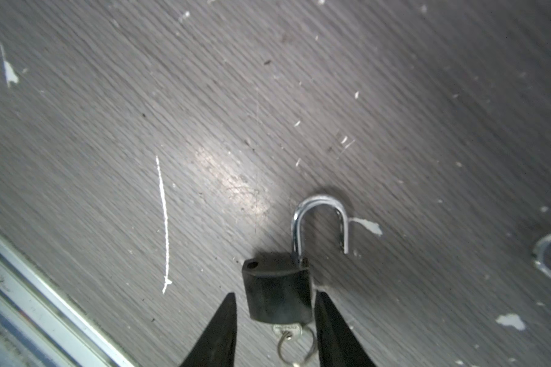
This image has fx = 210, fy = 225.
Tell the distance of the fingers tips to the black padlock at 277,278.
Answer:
about 1.1 centimeters
